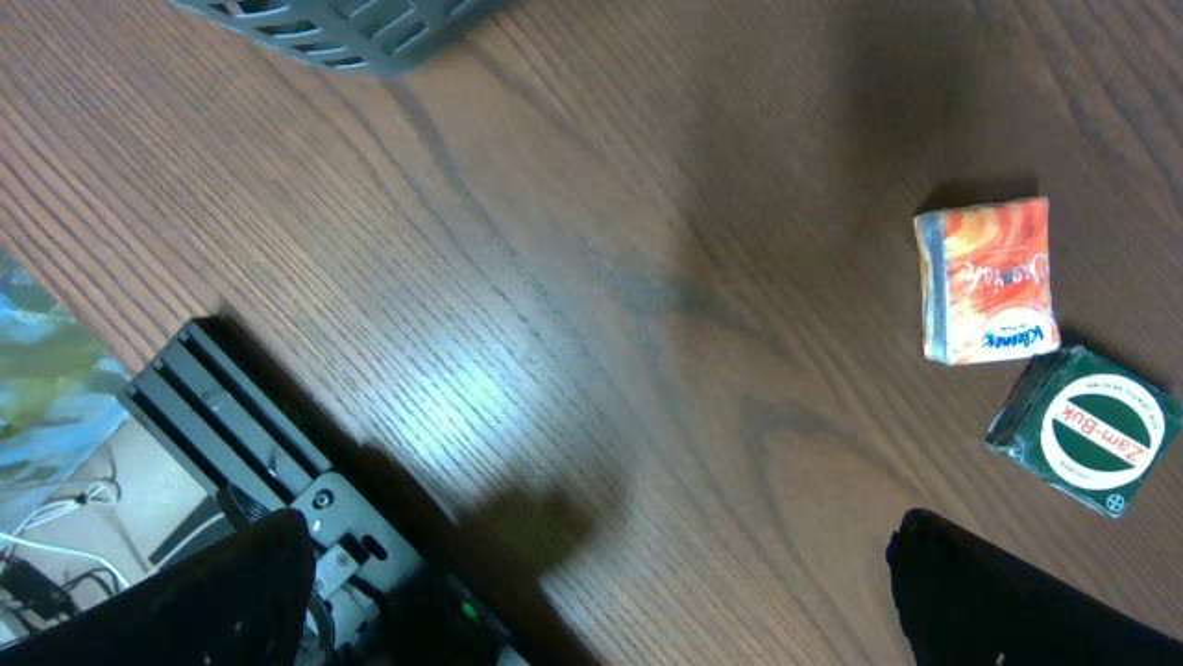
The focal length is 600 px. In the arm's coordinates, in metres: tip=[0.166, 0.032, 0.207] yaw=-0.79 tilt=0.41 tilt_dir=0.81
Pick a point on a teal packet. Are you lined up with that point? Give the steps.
Teal packet: pixel (1085, 424)
Spot straight below the gripper: (599, 378)
Offset right in the image ≈ 0.231 m
Offset up in the image ≈ -0.017 m
Image right, in the arm's axes = (cos(yaw), sin(yaw)) = (cos(-0.79), sin(-0.79)) = (0.704, -0.710)
Image up, in the arm's axes = (-sin(yaw), cos(yaw)) = (0.710, 0.704)
Move = offset right × image right + offset up × image up = 0.231 × (0.704, -0.710) + (-0.017) × (0.710, 0.704) = (0.151, -0.176) m
New position = tip + move = (0.166, 0.032) + (0.151, -0.176) = (0.317, -0.144) m
Length of the move = √(0.151² + (-0.176)²) = 0.232 m
Lined up (within 0.02 m)? 0.232 ≥ 0.02, so no
